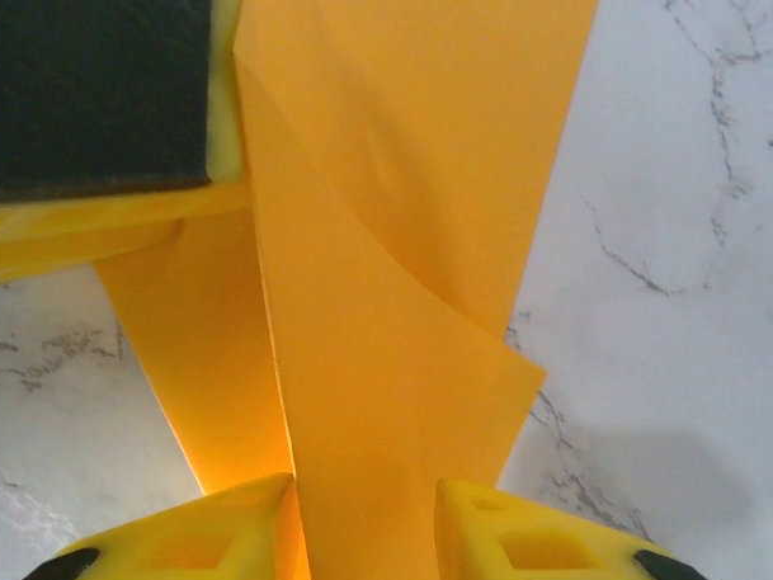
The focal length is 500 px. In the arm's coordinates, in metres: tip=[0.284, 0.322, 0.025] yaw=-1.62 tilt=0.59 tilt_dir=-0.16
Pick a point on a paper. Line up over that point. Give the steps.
Paper: pixel (392, 191)
Where the gripper would land: (367, 495)
Gap right in the image ~ 0.005 m
Gap up in the image ~ 0.064 m
Image right, in the arm's axes = (cos(yaw), sin(yaw)) = (cos(-1.62), sin(-1.62)) = (-0.049, -0.999)
Image up, in the arm's axes = (-sin(yaw), cos(yaw)) = (0.999, -0.049)
Move = gap right * image right + gap up * image up = 0.005 * (-0.049, -0.999) + 0.064 * (0.999, -0.049) = (0.064, -0.008) m
Goal = tip + move = (0.284, 0.322) + (0.064, -0.008) = (0.348, 0.314) m
Distance to move = sqrt(0.064**2 + (-0.008)**2) = 0.064 m
Lined up to begin with (within 0.02 m)? 0.064 >= 0.02, so no
